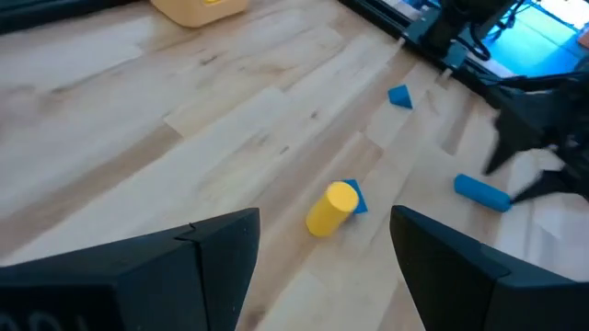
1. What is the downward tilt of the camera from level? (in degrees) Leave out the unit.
51
